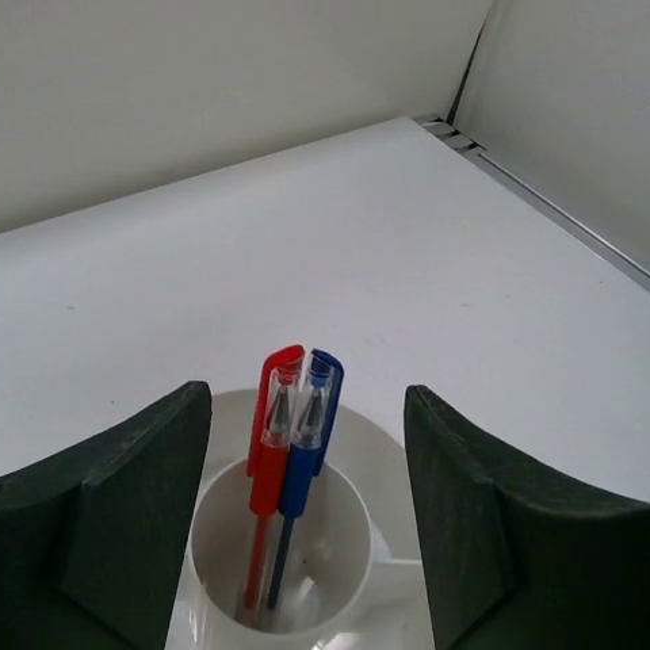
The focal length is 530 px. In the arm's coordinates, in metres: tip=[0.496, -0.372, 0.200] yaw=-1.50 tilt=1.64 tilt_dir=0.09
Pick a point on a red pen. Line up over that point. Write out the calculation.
Red pen: at (279, 379)
Where the gripper would land: (281, 469)
Error right in the image ≈ -0.005 m
Error up in the image ≈ 0.015 m
Image right, in the arm's axes = (cos(yaw), sin(yaw)) = (cos(-1.50), sin(-1.50)) = (0.071, -0.997)
Image up, in the arm's axes = (-sin(yaw), cos(yaw)) = (0.997, 0.071)
Move = error right × image right + error up × image up = -0.005 × (0.071, -0.997) + 0.015 × (0.997, 0.071) = (0.015, 0.006) m
Target = tip + move = (0.496, -0.372) + (0.015, 0.006) = (0.511, -0.366) m
Length of the move = √(0.015² + 0.006²) = 0.016 m
Already lined up (within 0.02 m)? 0.016 < 0.02, so yes
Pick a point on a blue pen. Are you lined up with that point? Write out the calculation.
Blue pen: at (324, 375)
Where the gripper would land: (281, 469)
Error right in the image ≈ 0.009 m
Error up in the image ≈ 0.018 m
Image right, in the arm's axes = (cos(yaw), sin(yaw)) = (cos(-1.50), sin(-1.50)) = (0.071, -0.997)
Image up, in the arm's axes = (-sin(yaw), cos(yaw)) = (0.997, 0.071)
Move = error right × image right + error up × image up = 0.009 × (0.071, -0.997) + 0.018 × (0.997, 0.071) = (0.019, -0.008) m
Target = tip + move = (0.496, -0.372) + (0.019, -0.008) = (0.515, -0.380) m
Length of the move = √(0.019² + (-0.008)²) = 0.021 m
Lined up (within 0.02 m)? 0.021 ≥ 0.02, so no
